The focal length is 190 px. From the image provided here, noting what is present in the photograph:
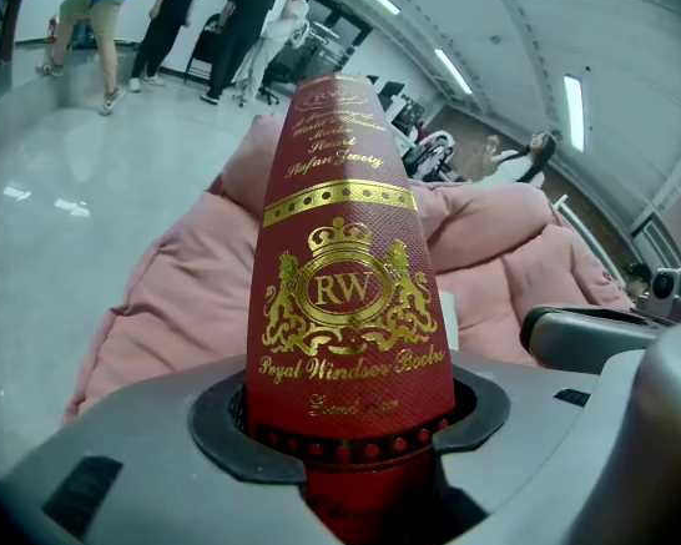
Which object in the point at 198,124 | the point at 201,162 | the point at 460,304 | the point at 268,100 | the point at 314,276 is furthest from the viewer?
the point at 268,100

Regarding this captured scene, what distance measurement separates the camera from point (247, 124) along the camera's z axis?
140.7 cm

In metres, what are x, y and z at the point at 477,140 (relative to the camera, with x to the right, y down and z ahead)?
(3.114, -2.946, 3.074)

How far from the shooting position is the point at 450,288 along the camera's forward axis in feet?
1.078

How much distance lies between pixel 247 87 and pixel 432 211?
2.718m

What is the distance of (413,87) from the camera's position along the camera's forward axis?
126.97 inches

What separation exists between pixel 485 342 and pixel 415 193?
296 mm

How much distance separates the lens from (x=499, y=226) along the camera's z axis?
0.307m

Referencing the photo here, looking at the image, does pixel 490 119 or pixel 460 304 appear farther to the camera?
pixel 490 119

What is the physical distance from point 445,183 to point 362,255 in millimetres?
403

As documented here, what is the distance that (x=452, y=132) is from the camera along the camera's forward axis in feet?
11.433

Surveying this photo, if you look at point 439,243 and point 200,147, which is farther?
point 200,147

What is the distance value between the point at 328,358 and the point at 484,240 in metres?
0.401

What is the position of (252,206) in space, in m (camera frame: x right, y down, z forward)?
(-0.140, -0.102, 0.271)

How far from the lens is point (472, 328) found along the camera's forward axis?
0.292 m

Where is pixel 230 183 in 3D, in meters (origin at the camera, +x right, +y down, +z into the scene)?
(-0.178, -0.138, 0.257)

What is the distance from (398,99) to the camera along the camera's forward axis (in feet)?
5.108

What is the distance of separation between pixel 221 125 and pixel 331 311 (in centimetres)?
194.8

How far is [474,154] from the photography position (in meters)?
3.155

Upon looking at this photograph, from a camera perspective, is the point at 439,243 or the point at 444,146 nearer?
the point at 439,243

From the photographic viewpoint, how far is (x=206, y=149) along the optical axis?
0.938 metres

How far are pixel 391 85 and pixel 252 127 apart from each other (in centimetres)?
281.6

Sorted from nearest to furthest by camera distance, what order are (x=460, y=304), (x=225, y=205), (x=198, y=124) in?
(x=225, y=205), (x=460, y=304), (x=198, y=124)
